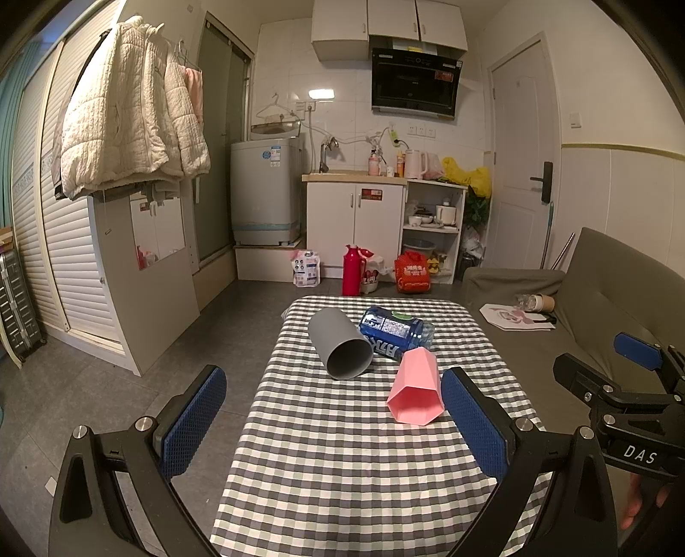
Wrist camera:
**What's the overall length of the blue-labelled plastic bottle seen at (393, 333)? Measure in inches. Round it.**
Looks like 5 inches.

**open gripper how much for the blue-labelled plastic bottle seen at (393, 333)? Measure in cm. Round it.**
Probably around 7 centimetres.

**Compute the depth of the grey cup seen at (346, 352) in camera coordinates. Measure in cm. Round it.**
Somewhere near 41 centimetres.

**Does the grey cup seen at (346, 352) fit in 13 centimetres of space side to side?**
Yes

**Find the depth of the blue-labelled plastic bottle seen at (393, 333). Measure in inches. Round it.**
15 inches, roughly.

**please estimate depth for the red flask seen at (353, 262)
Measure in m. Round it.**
I'd say 1.62 metres.

